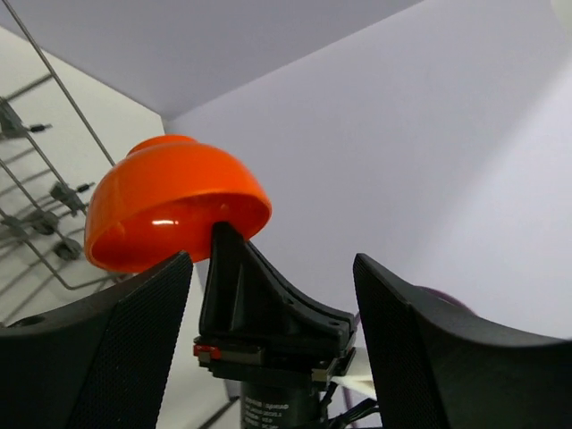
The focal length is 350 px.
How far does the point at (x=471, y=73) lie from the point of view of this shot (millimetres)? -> 713
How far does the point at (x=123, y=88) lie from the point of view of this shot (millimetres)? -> 737
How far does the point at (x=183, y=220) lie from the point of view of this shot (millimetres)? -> 261
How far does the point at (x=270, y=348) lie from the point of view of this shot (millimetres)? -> 221
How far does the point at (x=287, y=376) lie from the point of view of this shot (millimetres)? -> 207
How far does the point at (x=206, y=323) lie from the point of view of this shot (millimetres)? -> 241
